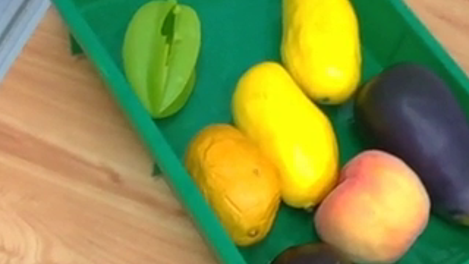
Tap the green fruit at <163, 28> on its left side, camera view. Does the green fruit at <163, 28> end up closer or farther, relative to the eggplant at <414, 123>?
Closer
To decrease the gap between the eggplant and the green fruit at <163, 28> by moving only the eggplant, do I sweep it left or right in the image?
Left
